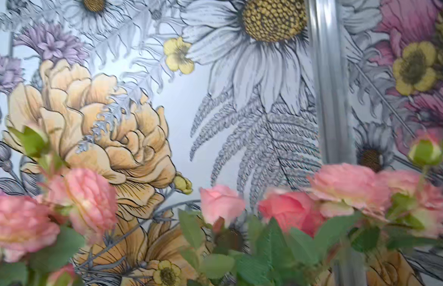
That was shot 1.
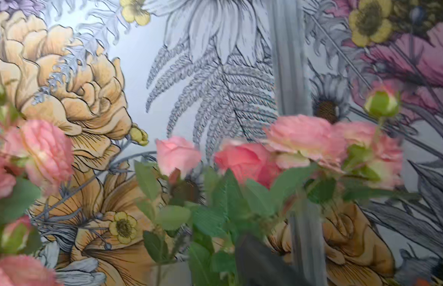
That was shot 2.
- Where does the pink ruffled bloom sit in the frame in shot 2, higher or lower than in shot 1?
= higher
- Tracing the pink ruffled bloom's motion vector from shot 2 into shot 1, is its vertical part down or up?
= down
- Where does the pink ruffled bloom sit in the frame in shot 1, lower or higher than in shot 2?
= lower
